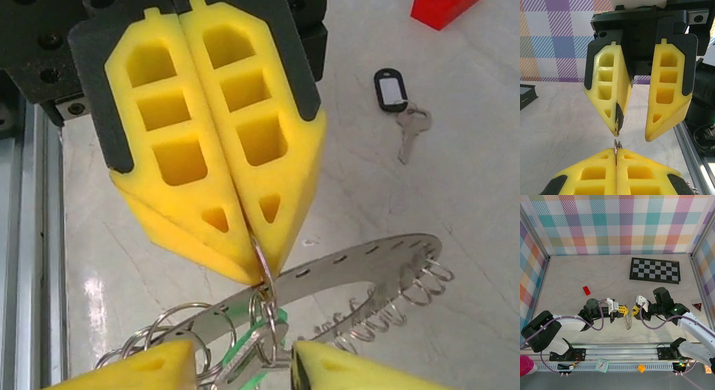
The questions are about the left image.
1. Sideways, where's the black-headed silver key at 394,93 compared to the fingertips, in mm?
Right by 121 millimeters.
